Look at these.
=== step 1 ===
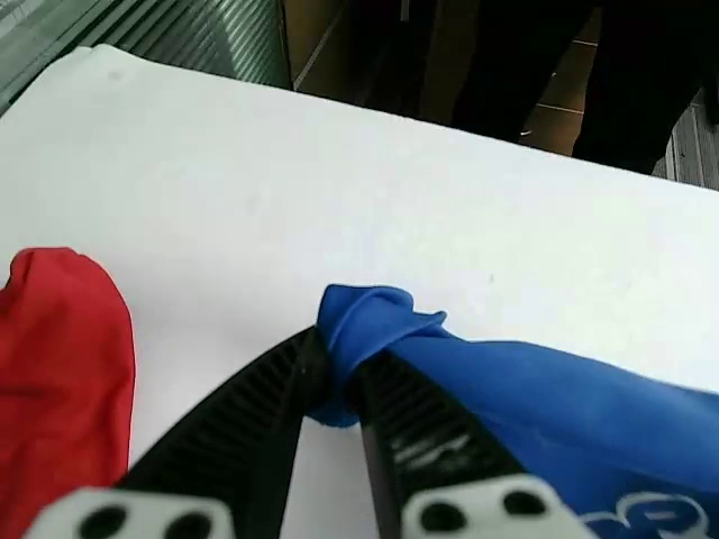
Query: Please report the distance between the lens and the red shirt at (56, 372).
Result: about 13.9 in
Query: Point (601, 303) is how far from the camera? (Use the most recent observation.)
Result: about 18.0 in
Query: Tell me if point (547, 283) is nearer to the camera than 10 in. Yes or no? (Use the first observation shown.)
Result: no
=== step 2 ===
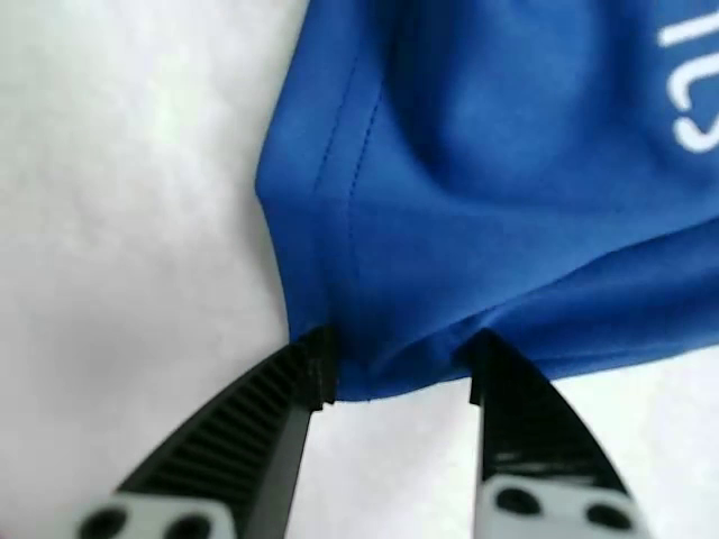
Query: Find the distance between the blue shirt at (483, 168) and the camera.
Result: about 4.3 in
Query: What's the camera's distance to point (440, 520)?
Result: about 5.7 in
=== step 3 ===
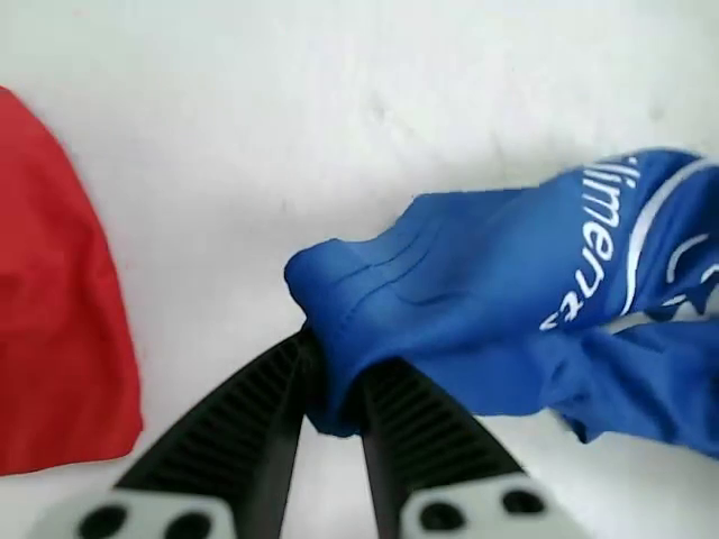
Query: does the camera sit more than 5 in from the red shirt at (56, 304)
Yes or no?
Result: yes
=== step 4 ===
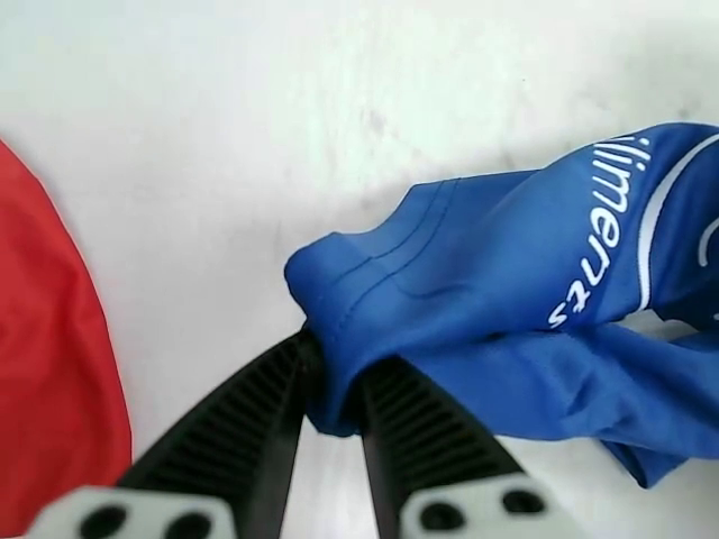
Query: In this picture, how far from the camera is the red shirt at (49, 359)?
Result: about 9.3 in
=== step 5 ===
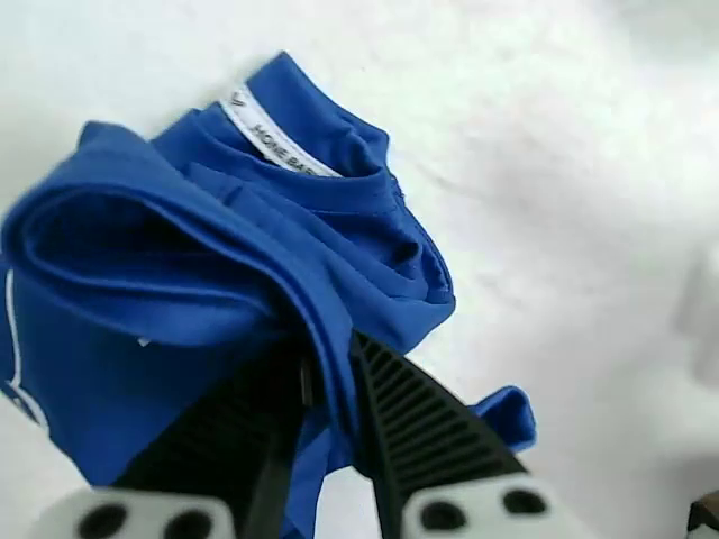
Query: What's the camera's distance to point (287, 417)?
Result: about 3.9 in
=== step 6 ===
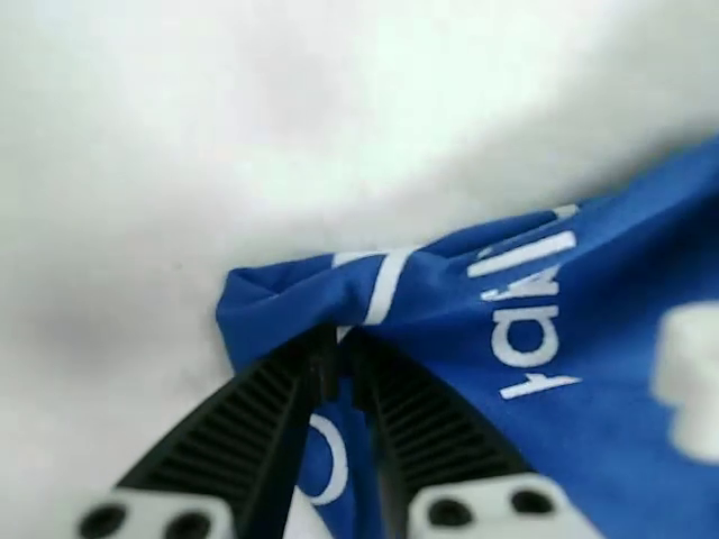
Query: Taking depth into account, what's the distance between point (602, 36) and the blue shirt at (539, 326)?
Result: about 2.5 in
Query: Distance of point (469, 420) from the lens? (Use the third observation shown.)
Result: about 3.8 in
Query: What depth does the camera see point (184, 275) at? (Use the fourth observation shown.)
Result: about 9.7 in
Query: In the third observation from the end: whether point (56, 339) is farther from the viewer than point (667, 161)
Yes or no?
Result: yes
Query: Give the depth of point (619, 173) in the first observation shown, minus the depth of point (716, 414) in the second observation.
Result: 16.5 in
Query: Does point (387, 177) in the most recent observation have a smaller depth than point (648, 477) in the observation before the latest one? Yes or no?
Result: yes
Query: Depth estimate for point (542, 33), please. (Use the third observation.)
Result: about 10.1 in
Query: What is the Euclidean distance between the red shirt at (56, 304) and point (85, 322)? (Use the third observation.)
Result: about 0.7 in
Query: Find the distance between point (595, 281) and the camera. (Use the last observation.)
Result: about 4.5 in
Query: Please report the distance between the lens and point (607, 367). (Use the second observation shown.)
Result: about 5.0 in
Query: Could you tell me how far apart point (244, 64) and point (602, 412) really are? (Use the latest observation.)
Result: about 4.6 in
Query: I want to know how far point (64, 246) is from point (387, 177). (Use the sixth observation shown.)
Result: about 2.9 in
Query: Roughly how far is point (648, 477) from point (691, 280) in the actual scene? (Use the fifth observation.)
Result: about 3.6 in
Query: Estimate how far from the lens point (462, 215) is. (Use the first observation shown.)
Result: about 19.9 in
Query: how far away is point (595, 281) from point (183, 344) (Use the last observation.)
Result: about 3.9 in
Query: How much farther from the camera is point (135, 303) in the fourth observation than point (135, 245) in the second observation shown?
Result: 4.8 in
